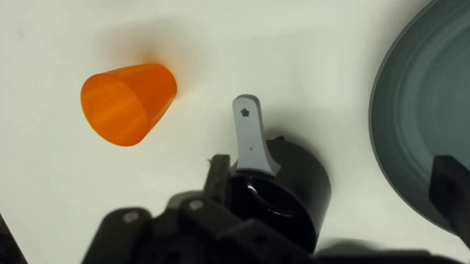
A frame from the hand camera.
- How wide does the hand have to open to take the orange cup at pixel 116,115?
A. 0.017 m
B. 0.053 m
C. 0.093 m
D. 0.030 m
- C
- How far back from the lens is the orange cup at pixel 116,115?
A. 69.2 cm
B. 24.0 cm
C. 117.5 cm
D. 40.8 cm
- D
